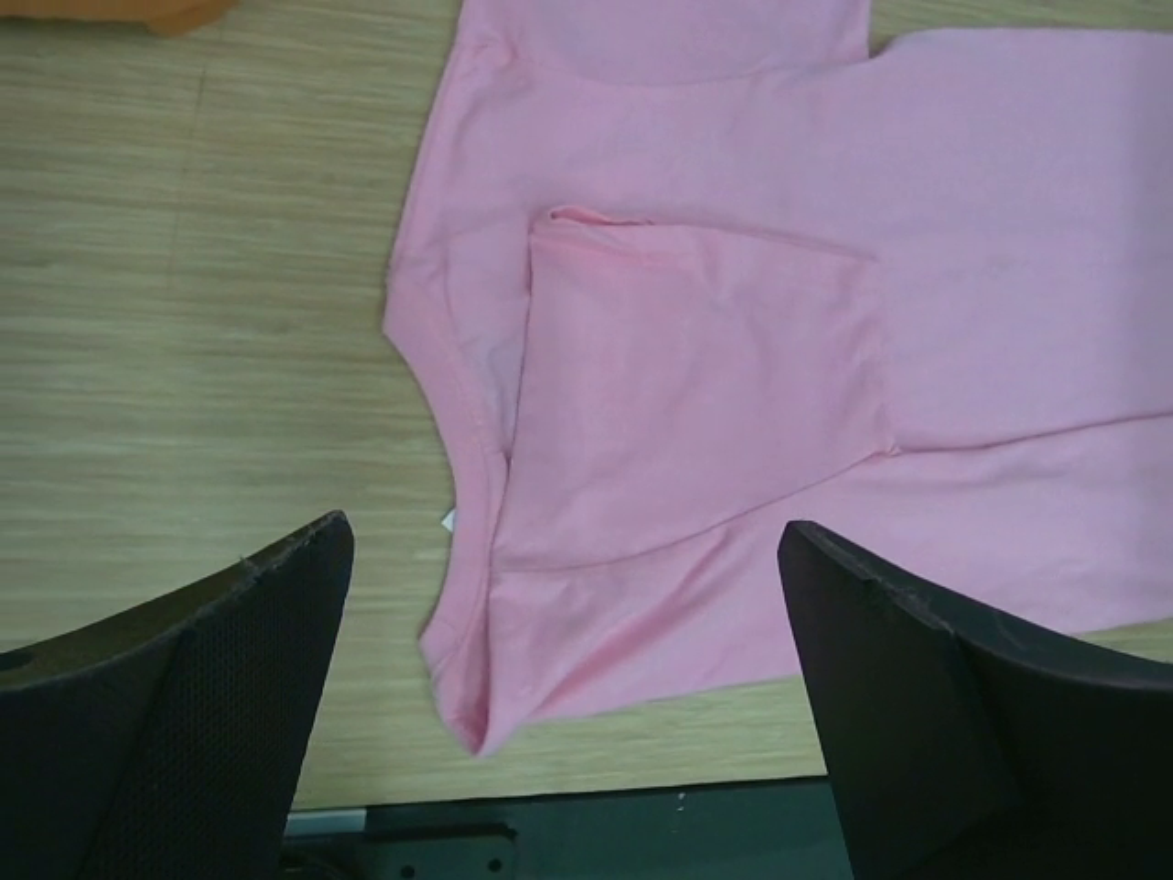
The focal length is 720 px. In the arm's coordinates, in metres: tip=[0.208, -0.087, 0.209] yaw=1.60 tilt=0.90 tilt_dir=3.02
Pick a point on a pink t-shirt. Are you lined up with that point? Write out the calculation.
Pink t-shirt: at (739, 275)
Where the gripper would land if lowered vertically: (499, 485)
Error right in the image ≈ 0.119 m
Error up in the image ≈ 0.105 m
Image right, in the arm's axes = (cos(yaw), sin(yaw)) = (cos(1.60), sin(1.60)) = (-0.029, 1.000)
Image up, in the arm's axes = (-sin(yaw), cos(yaw)) = (-1.000, -0.029)
Move = error right × image right + error up × image up = 0.119 × (-0.029, 1.000) + 0.105 × (-1.000, -0.029) = (-0.108, 0.116) m
Goal = tip + move = (0.208, -0.087) + (-0.108, 0.116) = (0.100, 0.029) m
Distance to move = √((-0.108)² + 0.116²) = 0.158 m
Lined up (within 0.02 m)? 0.158 ≥ 0.02, so no
